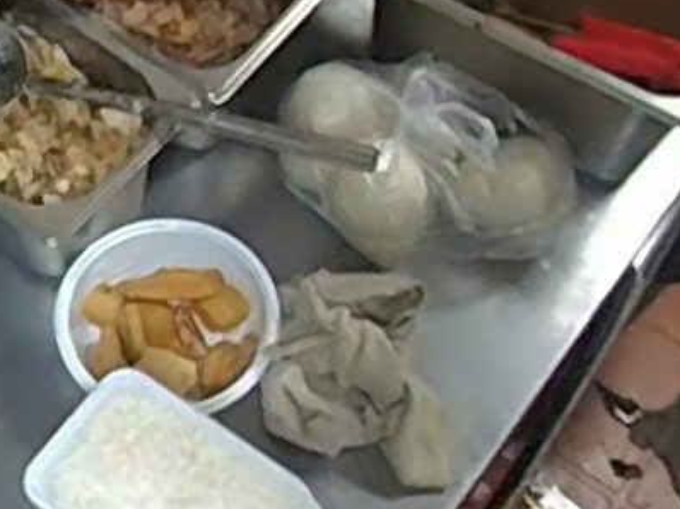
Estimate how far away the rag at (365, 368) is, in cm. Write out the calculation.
Endpoints: (407, 275), (407, 488)
True size ≈ 16.4 cm
Apparent size = 488 - 275 = 213 px
Focal length ≈ 1150 px
Depth = focal length * true size / apparent size = 1150 * 16.4 / 213 = 88.5 cm
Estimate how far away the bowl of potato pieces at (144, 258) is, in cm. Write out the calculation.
Endpoints: (52, 315), (280, 315)
True size ≈ 18.4 cm
Apparent size = 280 - 52 = 228 px
Depth = focal length * true size / apparent size = 1150 * 18.4 / 228 = 92.8 cm
